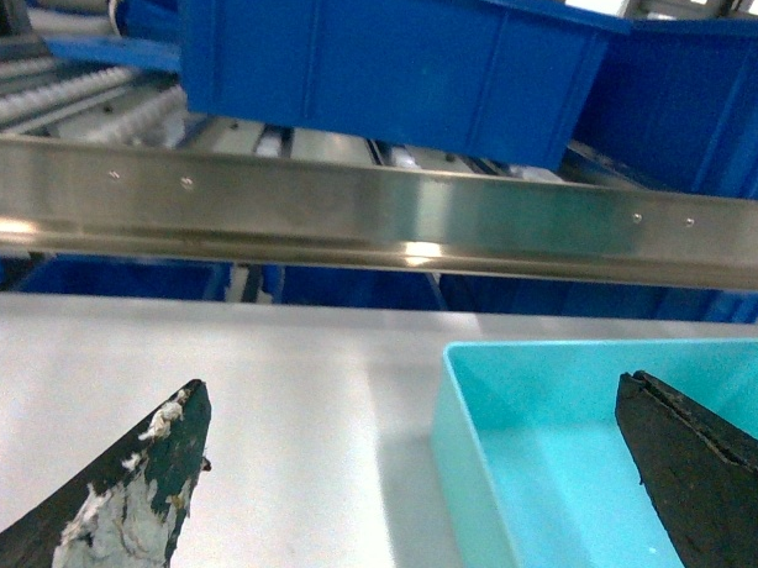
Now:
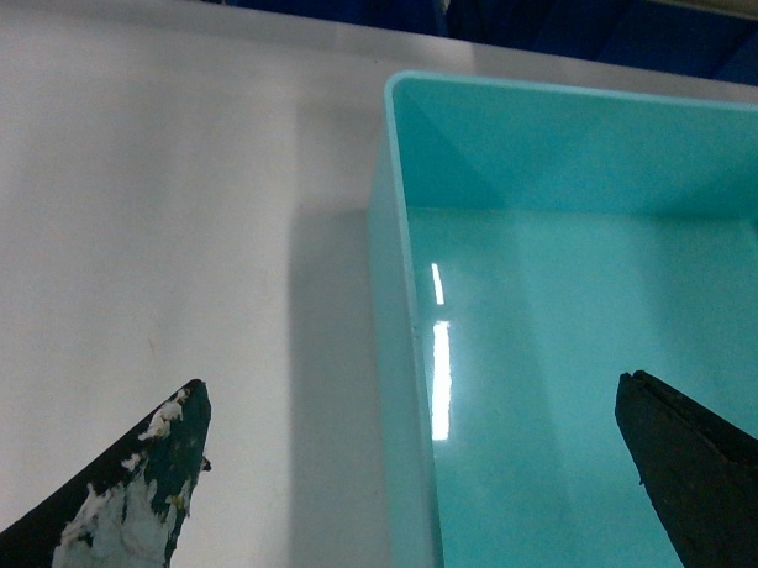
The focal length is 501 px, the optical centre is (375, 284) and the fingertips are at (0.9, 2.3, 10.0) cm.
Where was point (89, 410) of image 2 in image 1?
out of view
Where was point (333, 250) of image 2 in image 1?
[410, 467]
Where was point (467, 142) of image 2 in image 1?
[495, 382]
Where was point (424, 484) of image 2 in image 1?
out of view
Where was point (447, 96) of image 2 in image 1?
[480, 355]
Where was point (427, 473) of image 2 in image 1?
out of view
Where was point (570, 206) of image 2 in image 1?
[570, 419]
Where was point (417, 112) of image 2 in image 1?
[464, 367]
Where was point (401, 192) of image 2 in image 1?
[468, 414]
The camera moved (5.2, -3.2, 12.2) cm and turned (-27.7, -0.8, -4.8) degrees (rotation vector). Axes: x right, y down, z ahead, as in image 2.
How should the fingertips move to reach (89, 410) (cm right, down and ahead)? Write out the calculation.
Same point in image 1: out of view, so can't triangulate
Depth by eye ~ 22.4 cm
Right of the camera = (x - centre x) * depth / focal length = (89 - 375) * 22.4 / 501 = -12.8 cm
Down from the camera = (y - centre y) * depth / focal length = (410 - 284) * 22.4 / 501 = 5.6 cm
Offset = (right, down, depth) - fingertips = (-12.8, 5.6, 22.4) - (0.9, 2.3, 10.0) = (-13.7, 3.3, 12.4) cm
Would the fingertips close on that exact spot? no
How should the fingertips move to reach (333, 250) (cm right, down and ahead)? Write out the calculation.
Same point in image 1: (410, 467)
Lens distortion: small
With the camera's turn undone = (410, 467) rotated by (27.7, 0.8, 4.8) degrees = (410, 220)
Shift in x = 410 - 333 = 77 px
Pixels from centre = 410 - 375 = 35 px
Depth = (focal length * move right - pixels from centre * move ahead) / shift = (501 * 5.2 - 35 * 12.2) / 77 = (2605.2 - 427) / 77 = 2178.2 / 77 = 28.3 cm
Right of the camera = (x - centre x) * depth / focal length = (333 - 375) * 28.3 / 501 = -2.4 cm
Down from the camera = (y - centre y) * depth / focal length = (250 - 284) * 28.3 / 501 = -1.9 cm
Offset = (right, down, depth) - fingertips = (-2.4, -1.9, 28.3) - (0.9, 2.3, 10.0) = (-3.3, -4.2, 18.3) cm
Would the fingertips close on that exact spot? no
